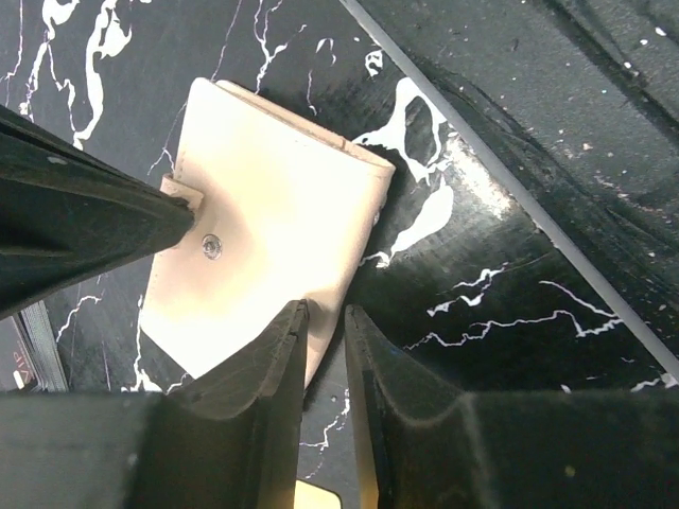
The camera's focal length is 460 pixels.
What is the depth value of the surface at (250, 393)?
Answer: 7.6cm
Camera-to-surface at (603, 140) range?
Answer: 11.8cm
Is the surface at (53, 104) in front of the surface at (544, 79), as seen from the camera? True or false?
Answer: false
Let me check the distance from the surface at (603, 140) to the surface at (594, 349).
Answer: 5.3cm
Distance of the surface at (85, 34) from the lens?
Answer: 20.3cm
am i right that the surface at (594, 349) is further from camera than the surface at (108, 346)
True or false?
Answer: false
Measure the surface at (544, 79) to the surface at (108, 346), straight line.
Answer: 23.5cm
